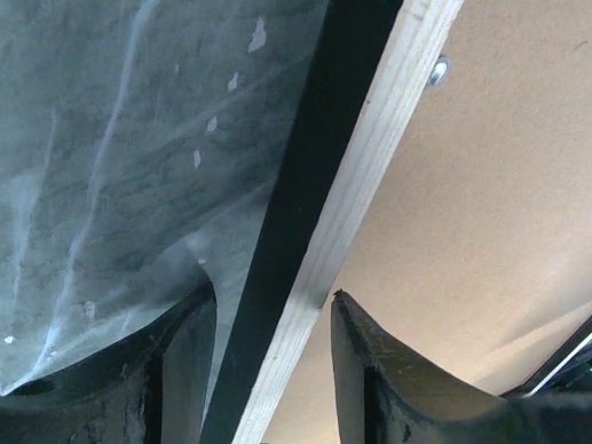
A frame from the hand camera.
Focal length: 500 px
Estimate the distance between the camera and the surface at (231, 128). I need it in centimetres. -> 11.4 cm
What's the camera's distance to the surface at (443, 378) in centimetres? -> 8.2 cm
hey which is further back, the surface at (479, 374) or the surface at (100, 226) -> The surface at (479, 374)
Give the depth of the surface at (12, 236) relative to the camera. I need it in centimetres. -> 10.4 cm
How far does the surface at (100, 226) sit from the surface at (151, 47) in centimetres? -> 4.4 cm
So how far away from us is the surface at (308, 98) in this picture in centimetres? -> 11.7 cm
